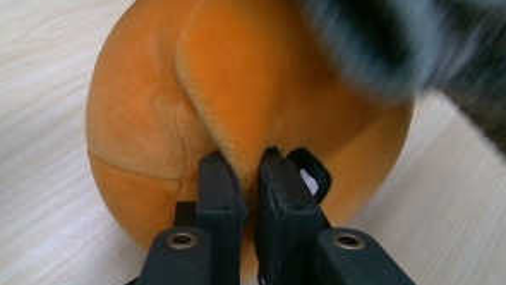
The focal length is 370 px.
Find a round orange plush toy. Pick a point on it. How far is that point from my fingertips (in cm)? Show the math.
Where the fingertips would meet: at (242, 189), depth ≈ 11.4 cm
Round orange plush toy: at (216, 79), depth ≈ 8.9 cm
Forward = object depth - fingertip depth = 8.9 - 11.4 = -2.5 cm
Right of the fingertips ≈ -0.8 cm
Down from the fingertips ≈ -2.8 cm
Total distance = sqrt(forward^2 + right^2 + down^2) = sqrt((-2.5)^2 + (-0.8)^2 + (-2.8)^2) = 3.8 cm
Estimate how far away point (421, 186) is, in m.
0.220
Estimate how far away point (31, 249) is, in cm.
16.7
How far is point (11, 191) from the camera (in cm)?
18.4
